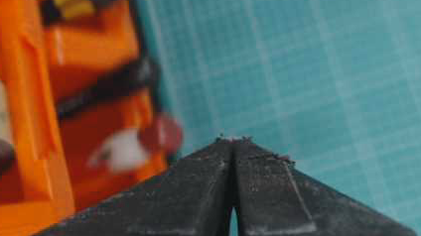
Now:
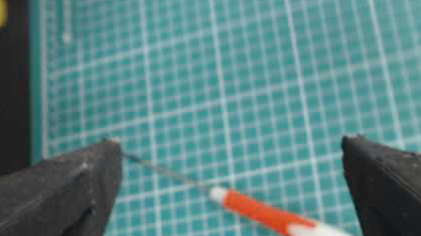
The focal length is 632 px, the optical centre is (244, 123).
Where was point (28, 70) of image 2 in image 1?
out of view
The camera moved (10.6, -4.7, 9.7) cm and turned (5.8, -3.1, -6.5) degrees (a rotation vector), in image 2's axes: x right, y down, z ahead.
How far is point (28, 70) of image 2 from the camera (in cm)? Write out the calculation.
Same point in image 1: out of view, so can't triangulate
Depth by eye ≈ 46.4 cm
